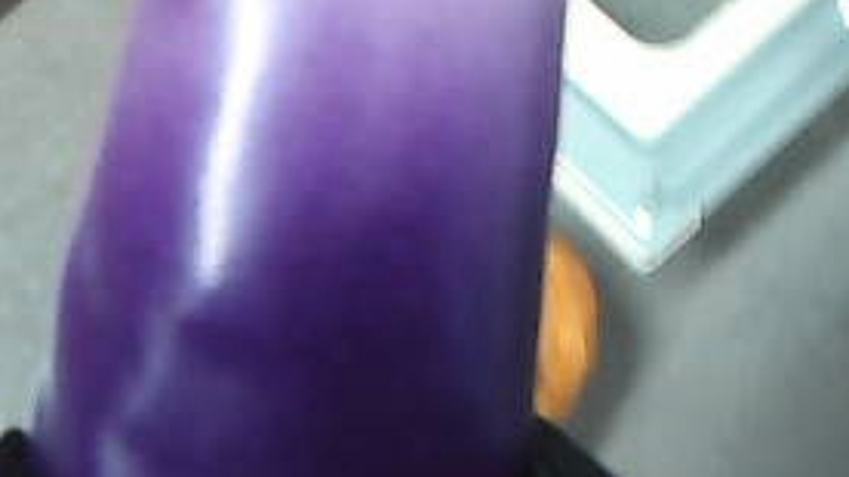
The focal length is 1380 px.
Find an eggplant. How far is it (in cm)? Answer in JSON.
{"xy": [321, 201], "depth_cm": 9.6}
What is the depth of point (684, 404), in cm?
36.3
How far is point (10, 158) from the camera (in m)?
0.397
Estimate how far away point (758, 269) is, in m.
0.374
